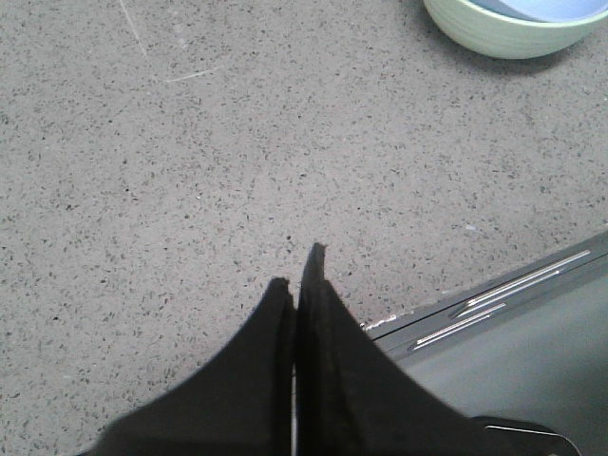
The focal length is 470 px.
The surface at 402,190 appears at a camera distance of 27.9 cm.
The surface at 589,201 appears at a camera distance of 27.7 cm.
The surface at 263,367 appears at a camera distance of 7.2 cm.
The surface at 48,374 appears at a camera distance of 23.3 cm.
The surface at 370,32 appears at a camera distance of 33.4 cm.
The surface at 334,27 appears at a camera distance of 33.6 cm.
